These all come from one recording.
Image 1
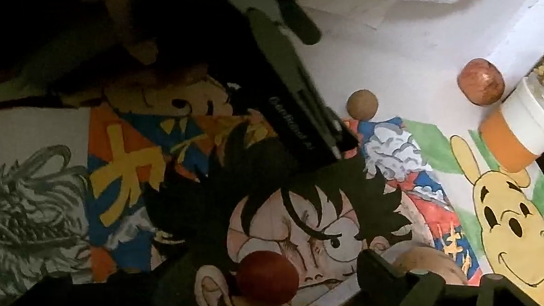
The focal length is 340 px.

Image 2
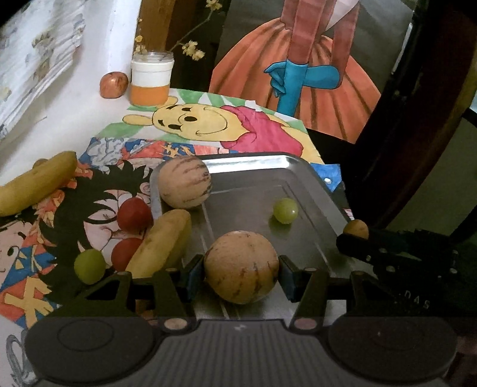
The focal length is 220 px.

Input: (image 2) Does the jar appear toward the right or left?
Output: Left
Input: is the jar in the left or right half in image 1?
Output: Right
